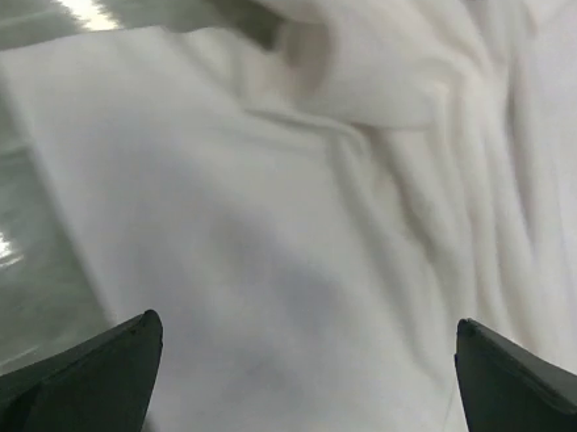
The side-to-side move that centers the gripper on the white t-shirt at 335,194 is 9 mm to the right.
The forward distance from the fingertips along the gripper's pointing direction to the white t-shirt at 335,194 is 89 mm.
